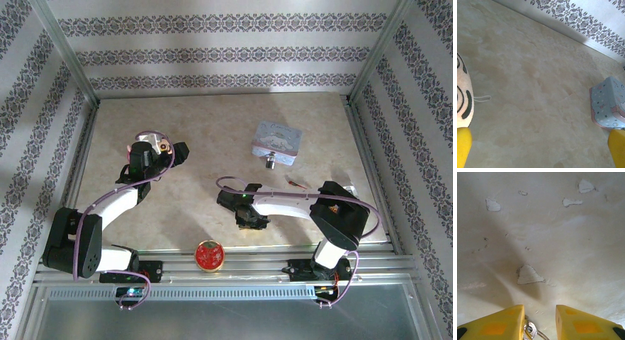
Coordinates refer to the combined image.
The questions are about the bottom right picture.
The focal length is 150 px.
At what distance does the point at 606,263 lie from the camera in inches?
3.60

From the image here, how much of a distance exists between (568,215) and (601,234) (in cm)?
2.2

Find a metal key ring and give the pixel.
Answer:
(530,330)

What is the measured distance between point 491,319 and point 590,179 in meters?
0.09

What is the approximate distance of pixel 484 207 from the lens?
74mm

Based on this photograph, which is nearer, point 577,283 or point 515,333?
point 515,333

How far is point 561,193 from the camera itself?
0.248 feet

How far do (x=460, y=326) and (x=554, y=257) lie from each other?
5.7 centimetres

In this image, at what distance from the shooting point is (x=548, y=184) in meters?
0.07

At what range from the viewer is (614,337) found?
57 mm

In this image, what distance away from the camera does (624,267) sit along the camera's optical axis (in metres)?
0.09

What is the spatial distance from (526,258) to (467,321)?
0.06 metres

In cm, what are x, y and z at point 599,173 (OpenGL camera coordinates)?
(2.9, 4.1, -7.4)

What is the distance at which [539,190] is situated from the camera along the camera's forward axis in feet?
0.24

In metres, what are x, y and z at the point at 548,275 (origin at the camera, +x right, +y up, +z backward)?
(0.005, -0.012, -0.090)

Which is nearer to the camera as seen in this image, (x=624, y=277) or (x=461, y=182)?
(x=461, y=182)

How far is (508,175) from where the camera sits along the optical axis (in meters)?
0.07
